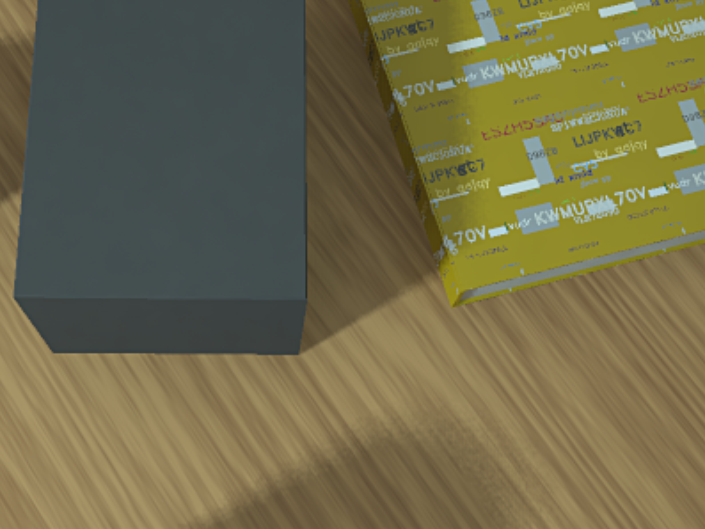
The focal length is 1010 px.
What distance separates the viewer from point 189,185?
369 mm

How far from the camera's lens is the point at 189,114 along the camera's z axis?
0.379 m

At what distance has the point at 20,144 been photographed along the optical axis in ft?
1.476

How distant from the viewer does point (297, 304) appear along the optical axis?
0.363m

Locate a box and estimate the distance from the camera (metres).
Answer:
(167,130), 0.376 metres

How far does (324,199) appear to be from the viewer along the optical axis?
454 mm

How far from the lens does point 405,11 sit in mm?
465

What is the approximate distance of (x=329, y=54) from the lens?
0.480 meters

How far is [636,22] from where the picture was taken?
18.64 inches
